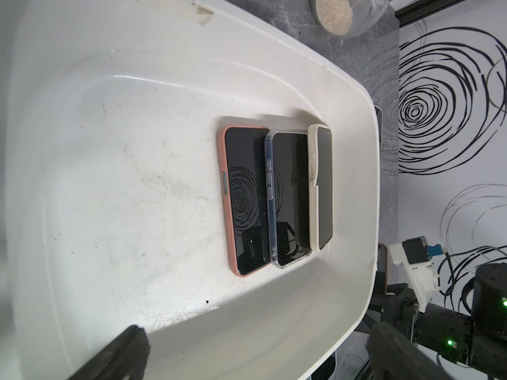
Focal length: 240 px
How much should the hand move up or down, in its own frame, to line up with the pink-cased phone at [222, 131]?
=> 0.039 meters up.
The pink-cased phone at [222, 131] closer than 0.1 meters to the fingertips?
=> No.
